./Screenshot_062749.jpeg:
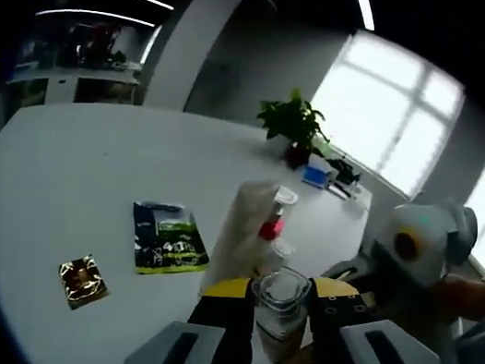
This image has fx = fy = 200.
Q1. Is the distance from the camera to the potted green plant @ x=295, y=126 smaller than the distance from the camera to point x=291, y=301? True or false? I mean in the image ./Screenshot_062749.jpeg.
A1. False.

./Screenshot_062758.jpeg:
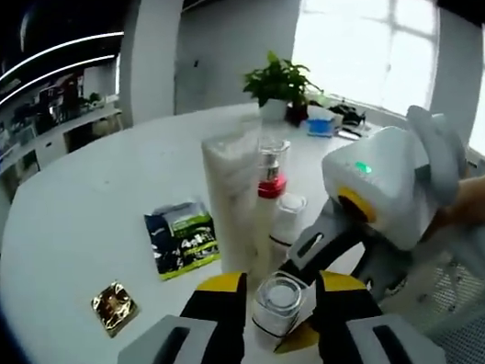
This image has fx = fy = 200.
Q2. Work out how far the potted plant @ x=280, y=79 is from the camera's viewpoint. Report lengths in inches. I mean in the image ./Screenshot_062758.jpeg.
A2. 34.9

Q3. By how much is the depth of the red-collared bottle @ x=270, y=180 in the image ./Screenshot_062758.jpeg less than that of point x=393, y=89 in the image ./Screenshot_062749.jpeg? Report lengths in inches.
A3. 57.8

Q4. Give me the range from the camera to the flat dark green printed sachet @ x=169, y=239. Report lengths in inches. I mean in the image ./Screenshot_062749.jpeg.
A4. 11.4

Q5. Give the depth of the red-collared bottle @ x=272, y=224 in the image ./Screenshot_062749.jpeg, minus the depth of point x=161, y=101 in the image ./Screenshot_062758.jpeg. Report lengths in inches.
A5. -92.2

